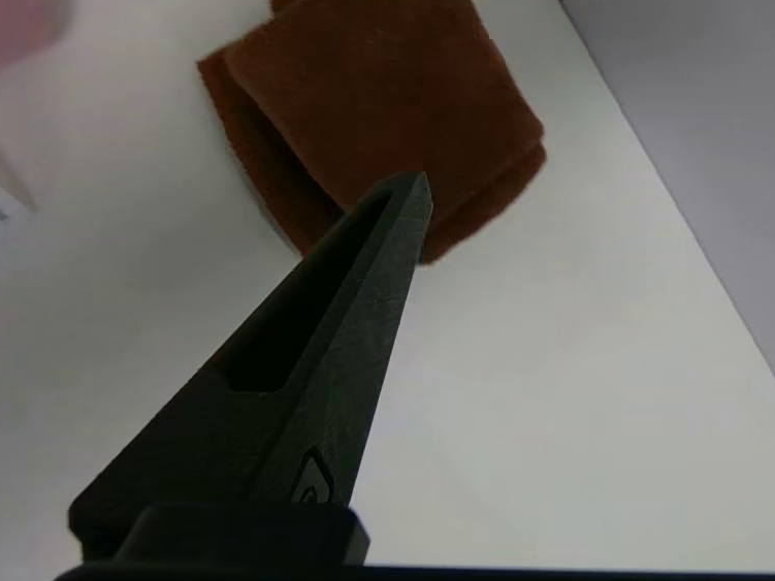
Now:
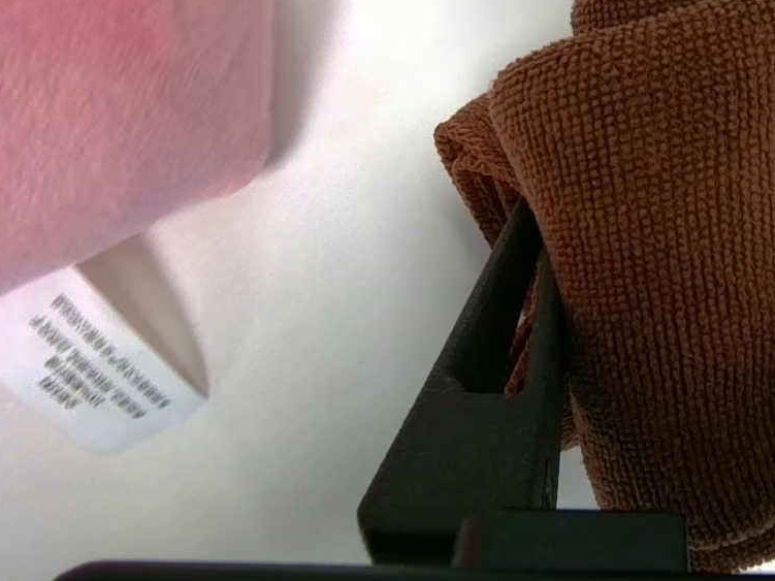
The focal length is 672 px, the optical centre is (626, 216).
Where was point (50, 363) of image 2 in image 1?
out of view
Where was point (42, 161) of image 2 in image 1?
out of view
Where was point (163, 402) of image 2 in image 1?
[2, 216]
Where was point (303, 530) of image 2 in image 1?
[138, 304]
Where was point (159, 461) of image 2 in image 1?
[6, 266]
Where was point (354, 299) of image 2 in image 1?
[146, 139]
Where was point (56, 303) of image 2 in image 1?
out of view
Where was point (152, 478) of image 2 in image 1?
[3, 278]
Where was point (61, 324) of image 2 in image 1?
out of view
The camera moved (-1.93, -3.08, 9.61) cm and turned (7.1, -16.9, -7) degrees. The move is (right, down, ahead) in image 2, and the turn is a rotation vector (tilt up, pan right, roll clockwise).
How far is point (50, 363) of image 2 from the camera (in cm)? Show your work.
In image 1: out of view, so can't triangulate
Depth by eye ≈ 12.6 cm
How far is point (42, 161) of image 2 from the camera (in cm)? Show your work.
In image 1: out of view, so can't triangulate
Depth by eye ≈ 9.7 cm
